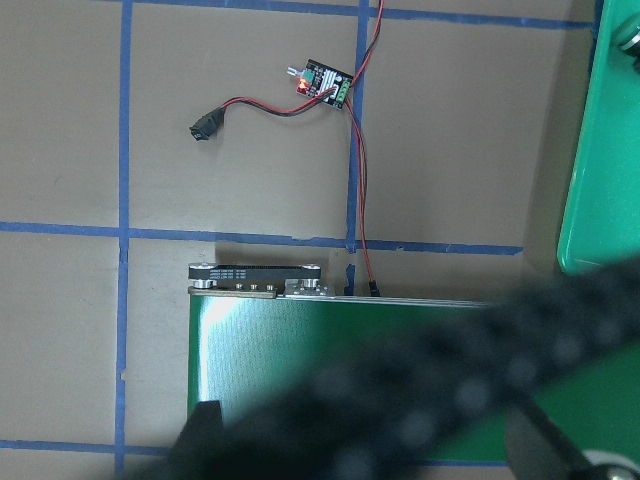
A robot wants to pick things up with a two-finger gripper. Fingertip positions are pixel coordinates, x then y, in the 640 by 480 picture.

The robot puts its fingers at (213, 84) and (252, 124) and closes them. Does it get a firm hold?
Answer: No

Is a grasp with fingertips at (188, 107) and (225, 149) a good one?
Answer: Yes

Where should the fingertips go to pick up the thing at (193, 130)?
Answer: [[196, 111], [223, 139]]

